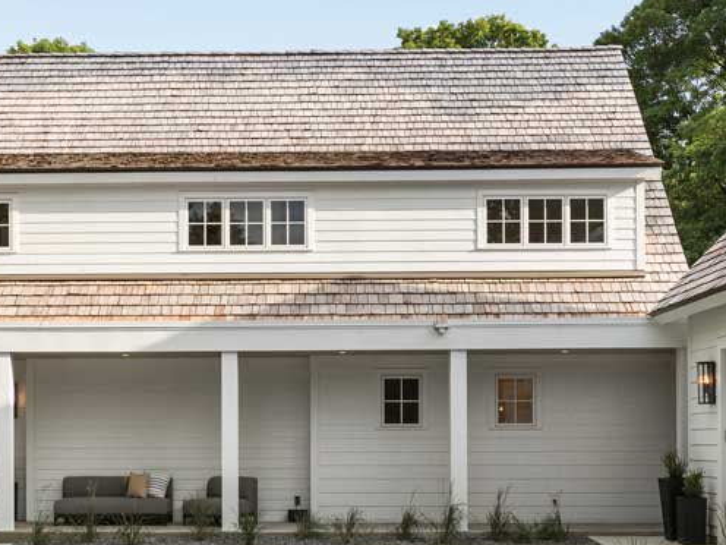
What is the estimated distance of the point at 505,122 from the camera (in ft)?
67.6

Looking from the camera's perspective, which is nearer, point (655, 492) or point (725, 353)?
point (725, 353)

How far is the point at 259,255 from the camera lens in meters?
19.4

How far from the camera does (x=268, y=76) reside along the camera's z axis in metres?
21.7

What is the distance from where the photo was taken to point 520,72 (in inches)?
855

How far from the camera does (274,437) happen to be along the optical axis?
765 inches

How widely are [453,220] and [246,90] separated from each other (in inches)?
167

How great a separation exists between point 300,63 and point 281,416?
6022 mm

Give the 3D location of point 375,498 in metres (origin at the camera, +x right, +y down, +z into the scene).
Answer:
(0.17, 3.21, 19.21)

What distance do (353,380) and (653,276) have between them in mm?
4511

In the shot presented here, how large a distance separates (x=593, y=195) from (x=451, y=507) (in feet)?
17.1

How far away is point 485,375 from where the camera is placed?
1942cm

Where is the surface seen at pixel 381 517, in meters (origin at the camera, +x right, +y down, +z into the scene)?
(0.26, 3.48, 19.19)

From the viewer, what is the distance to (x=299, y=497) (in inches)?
761

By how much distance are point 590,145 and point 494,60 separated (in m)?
2.68

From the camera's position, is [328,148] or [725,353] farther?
[328,148]

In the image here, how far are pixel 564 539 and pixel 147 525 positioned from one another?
5.75 meters

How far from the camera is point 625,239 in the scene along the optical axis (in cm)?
1943

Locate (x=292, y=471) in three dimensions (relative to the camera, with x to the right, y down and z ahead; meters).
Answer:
(-1.02, 2.85, 19.39)

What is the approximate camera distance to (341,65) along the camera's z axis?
72.1ft
